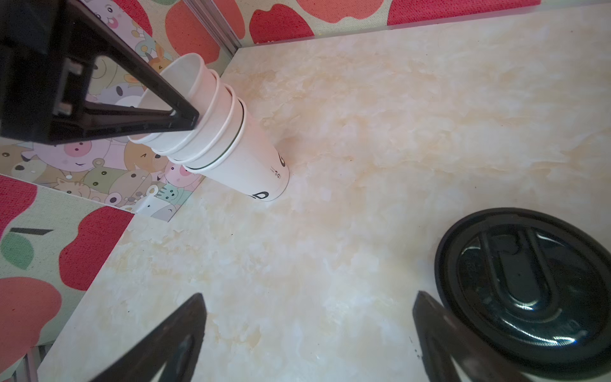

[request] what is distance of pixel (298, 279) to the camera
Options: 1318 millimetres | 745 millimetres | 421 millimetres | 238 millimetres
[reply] 238 millimetres
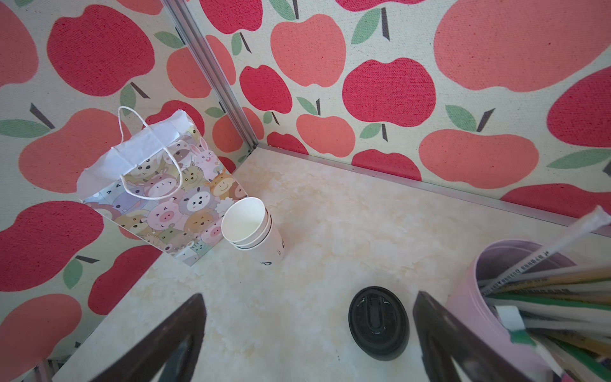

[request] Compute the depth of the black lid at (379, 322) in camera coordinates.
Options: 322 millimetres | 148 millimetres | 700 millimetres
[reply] 322 millimetres
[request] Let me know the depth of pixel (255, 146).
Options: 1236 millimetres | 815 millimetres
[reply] 815 millimetres
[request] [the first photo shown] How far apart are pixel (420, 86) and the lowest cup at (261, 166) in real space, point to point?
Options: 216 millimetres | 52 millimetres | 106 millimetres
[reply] 216 millimetres
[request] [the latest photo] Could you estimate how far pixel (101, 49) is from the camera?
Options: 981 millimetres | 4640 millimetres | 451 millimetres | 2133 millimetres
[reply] 451 millimetres
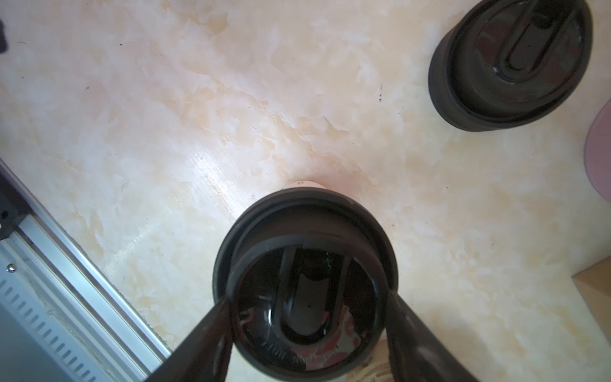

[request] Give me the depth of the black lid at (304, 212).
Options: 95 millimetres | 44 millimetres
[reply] 95 millimetres
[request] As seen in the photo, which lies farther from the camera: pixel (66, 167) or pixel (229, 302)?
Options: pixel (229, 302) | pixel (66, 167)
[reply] pixel (66, 167)
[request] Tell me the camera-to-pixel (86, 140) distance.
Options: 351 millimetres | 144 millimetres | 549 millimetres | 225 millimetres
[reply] 225 millimetres
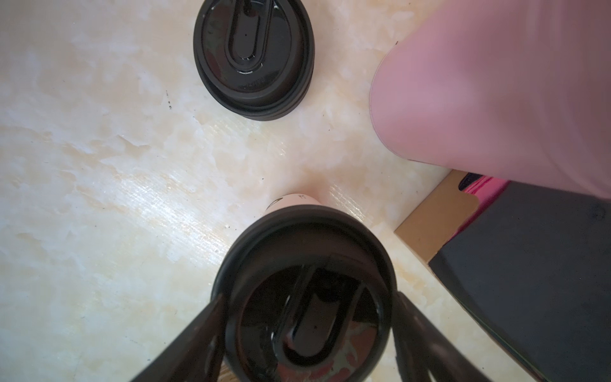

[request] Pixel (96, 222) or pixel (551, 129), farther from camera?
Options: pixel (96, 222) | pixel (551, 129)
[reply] pixel (96, 222)
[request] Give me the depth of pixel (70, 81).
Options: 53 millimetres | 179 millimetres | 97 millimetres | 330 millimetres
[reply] 179 millimetres
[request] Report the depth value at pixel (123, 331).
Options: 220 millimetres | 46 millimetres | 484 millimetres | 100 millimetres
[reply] 220 millimetres
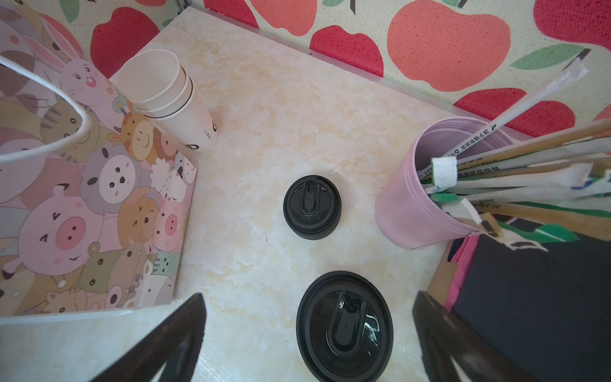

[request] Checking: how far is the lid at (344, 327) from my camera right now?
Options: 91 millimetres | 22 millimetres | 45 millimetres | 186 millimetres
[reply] 186 millimetres
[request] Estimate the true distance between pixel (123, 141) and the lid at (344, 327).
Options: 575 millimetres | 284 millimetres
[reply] 284 millimetres
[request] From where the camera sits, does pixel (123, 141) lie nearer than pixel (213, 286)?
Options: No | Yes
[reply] Yes
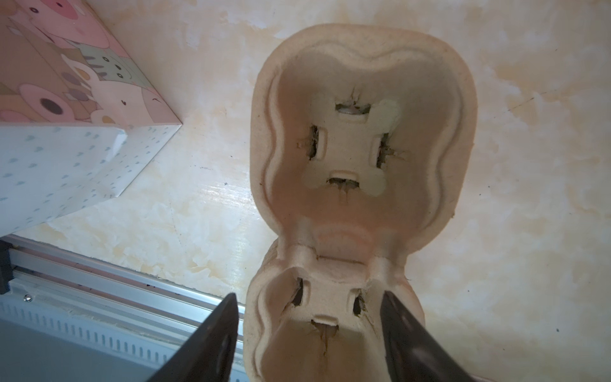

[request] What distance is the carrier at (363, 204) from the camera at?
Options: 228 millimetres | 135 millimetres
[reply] 135 millimetres
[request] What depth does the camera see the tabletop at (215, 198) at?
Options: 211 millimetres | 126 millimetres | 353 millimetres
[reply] 211 millimetres
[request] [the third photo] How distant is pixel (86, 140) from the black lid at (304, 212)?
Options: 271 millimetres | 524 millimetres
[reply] 271 millimetres
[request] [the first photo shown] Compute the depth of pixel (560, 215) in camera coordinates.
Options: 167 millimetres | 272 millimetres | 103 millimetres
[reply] 167 millimetres
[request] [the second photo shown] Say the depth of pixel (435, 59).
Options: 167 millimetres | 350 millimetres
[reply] 350 millimetres
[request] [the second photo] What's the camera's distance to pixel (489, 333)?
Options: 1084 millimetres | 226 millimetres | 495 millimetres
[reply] 226 millimetres
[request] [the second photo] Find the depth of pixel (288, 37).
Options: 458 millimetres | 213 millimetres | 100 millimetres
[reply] 458 millimetres
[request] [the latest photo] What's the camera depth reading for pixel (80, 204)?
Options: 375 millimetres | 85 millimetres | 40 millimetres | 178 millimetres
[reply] 178 millimetres
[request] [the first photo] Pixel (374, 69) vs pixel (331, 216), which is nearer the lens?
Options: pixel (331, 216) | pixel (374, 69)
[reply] pixel (331, 216)
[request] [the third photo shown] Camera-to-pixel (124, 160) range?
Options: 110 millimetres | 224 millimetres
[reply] 224 millimetres
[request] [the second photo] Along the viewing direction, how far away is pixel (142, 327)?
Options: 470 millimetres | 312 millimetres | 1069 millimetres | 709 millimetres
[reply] 470 millimetres
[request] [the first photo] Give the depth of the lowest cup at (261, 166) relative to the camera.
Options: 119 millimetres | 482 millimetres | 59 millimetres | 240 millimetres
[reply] 240 millimetres
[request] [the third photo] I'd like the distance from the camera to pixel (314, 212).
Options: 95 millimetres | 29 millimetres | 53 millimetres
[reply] 95 millimetres
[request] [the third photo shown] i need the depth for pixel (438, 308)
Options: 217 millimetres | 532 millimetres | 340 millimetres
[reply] 217 millimetres
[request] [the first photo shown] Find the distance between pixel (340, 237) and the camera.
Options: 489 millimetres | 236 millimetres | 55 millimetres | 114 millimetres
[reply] 236 millimetres
